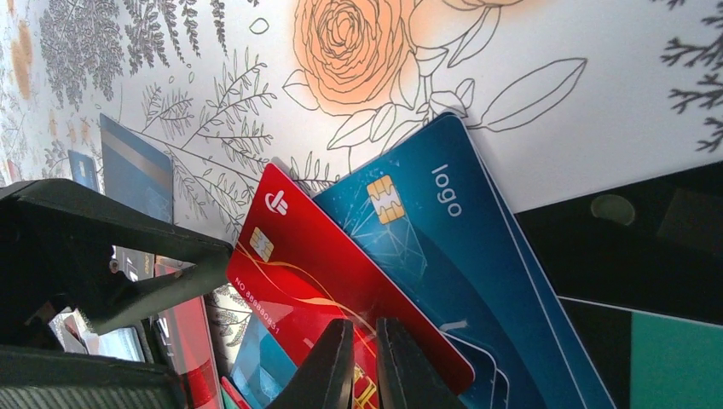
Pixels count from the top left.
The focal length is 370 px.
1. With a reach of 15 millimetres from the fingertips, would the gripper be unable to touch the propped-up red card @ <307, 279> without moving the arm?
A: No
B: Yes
B
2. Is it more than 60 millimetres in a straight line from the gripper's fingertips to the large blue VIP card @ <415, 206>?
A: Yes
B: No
B
